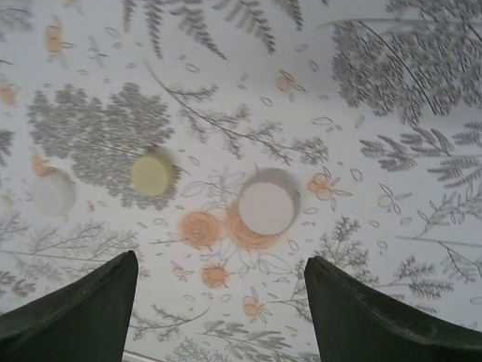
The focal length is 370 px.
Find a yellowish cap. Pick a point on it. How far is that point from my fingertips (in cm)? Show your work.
Where the fingertips would meet: pixel (220, 260), depth ≈ 14.9 cm
Yellowish cap: pixel (153, 173), depth ≈ 25.3 cm
Forward = object depth − fingertip depth = 25.3 − 14.9 = 10.4 cm
Right of the fingertips ≈ -4.7 cm
Down from the fingertips ≈ -4.7 cm
Total distance = √(forward² + right² + down²) = √(10.4² + (-4.7)² + (-4.7)²) = 12.3 cm
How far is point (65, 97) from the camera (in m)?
0.265
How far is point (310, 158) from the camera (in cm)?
23.0
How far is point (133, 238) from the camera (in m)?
0.292
